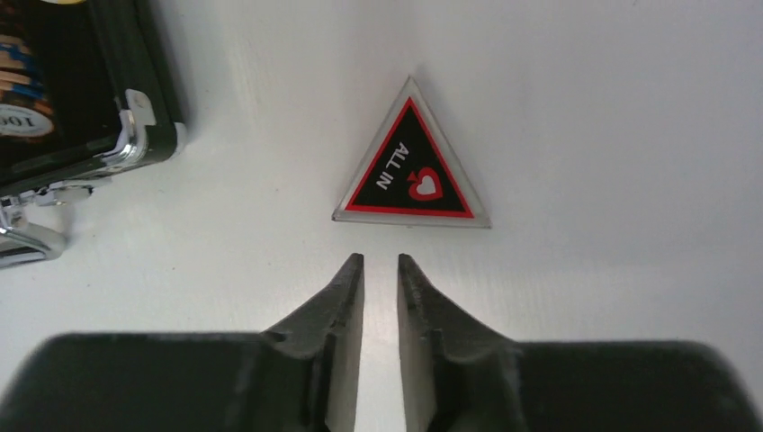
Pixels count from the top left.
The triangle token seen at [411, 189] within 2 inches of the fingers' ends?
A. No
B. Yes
B. Yes
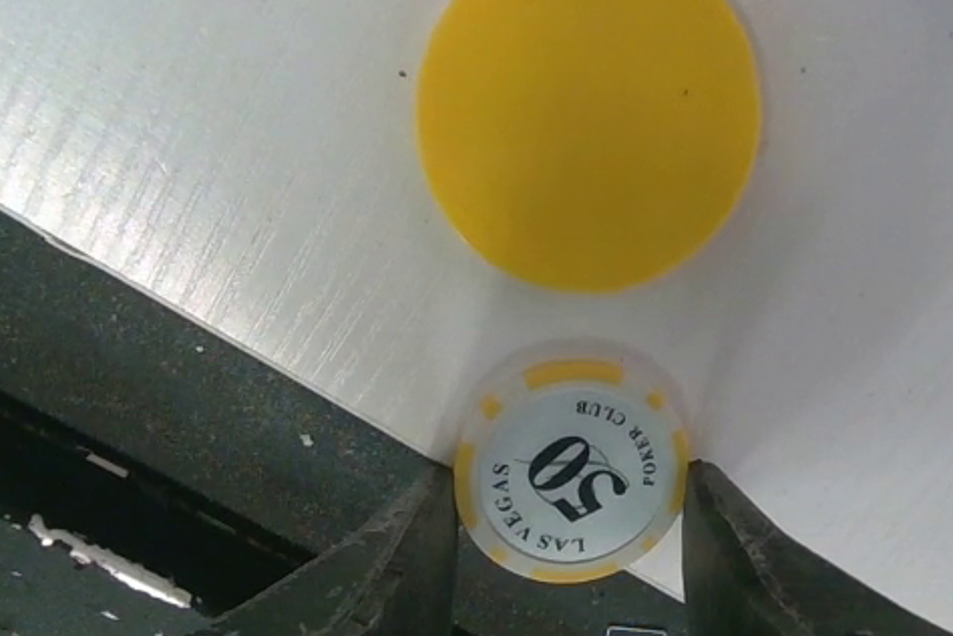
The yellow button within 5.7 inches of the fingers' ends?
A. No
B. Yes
B. Yes
